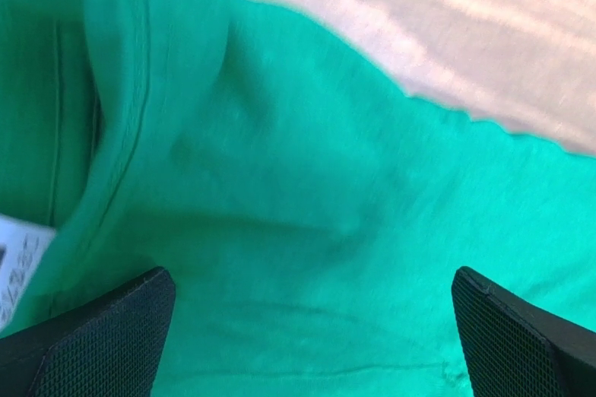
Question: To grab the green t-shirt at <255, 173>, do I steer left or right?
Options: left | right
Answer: left

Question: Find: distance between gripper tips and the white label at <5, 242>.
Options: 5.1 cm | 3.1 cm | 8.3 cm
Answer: 8.3 cm

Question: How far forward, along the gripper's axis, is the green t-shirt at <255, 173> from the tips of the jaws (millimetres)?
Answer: 31 mm

